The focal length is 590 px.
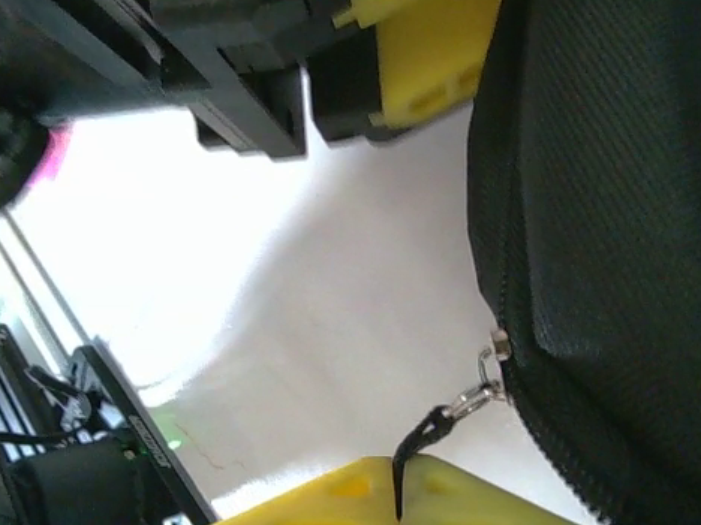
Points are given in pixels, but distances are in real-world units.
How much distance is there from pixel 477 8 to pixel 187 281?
26.0cm

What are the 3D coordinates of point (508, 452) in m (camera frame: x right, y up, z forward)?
(0.058, -0.070, 0.212)

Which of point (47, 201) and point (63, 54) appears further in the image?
point (47, 201)

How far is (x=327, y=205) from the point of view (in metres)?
0.27

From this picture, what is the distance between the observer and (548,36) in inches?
3.96

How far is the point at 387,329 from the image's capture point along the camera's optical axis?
9.80 inches

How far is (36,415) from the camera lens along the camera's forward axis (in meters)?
0.43

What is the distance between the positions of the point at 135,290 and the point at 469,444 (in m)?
0.24

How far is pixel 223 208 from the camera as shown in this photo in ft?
1.05

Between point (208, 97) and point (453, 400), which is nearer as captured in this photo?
point (208, 97)

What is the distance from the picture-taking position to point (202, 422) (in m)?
0.33

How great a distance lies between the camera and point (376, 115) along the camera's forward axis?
0.13 meters

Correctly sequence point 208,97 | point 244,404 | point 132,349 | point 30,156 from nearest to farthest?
point 208,97, point 30,156, point 244,404, point 132,349

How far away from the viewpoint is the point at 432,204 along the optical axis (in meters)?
0.23

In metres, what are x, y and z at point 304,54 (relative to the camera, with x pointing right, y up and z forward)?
(-0.007, 0.032, 0.092)

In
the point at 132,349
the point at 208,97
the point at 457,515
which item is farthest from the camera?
the point at 132,349

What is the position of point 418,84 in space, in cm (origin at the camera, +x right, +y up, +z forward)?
(1.5, 3.8, 12.5)

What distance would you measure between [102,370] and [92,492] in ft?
0.30

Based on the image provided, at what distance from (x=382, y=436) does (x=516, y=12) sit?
18.7cm

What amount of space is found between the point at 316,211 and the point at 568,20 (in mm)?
186

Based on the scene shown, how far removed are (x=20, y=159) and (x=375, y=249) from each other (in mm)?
152

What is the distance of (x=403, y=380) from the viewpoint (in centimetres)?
24.3

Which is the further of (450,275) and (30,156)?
(450,275)
